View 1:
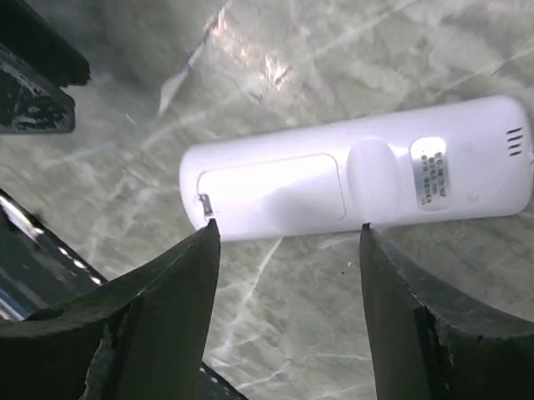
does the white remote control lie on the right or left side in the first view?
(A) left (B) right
(B)

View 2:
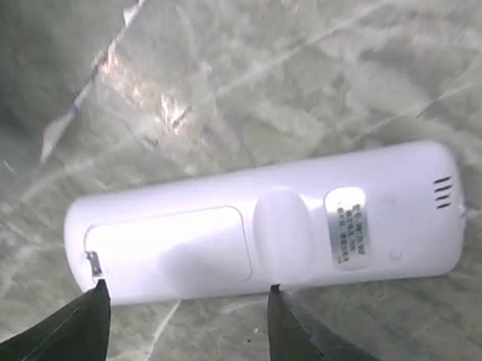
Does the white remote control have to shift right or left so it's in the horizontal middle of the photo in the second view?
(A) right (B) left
(B)

